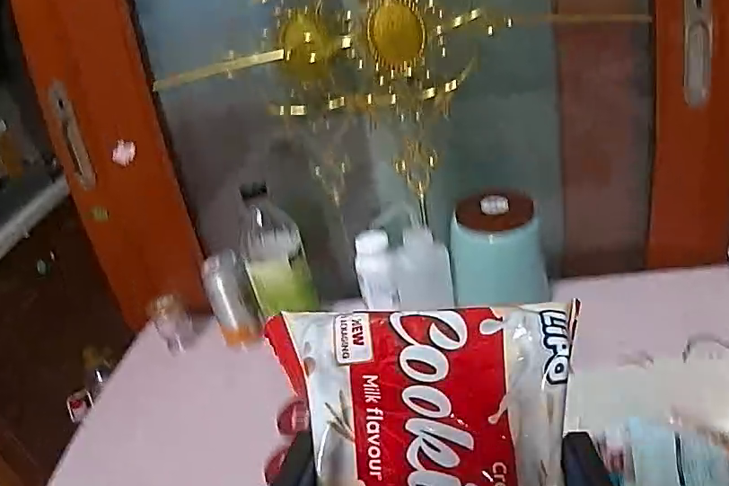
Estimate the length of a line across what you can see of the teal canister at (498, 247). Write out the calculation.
Actual span ≈ 9.8 cm
Edges: (451, 253), (540, 243)
Apparent span = √((540 − 451)² + (253 − 243)²) = 90 px
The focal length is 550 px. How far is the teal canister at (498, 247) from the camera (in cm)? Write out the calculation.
Distance = focal length × actual span ÷ apparent span = 550 × 9.8 ÷ 90 = 59.9 cm
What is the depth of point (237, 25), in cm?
55.0
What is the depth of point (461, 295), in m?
0.631
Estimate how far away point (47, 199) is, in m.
1.360
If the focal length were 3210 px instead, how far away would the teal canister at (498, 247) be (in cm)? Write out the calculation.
Distance = focal length × actual span ÷ apparent span = 3210 × 9.8 ÷ 90 = 349.5 cm
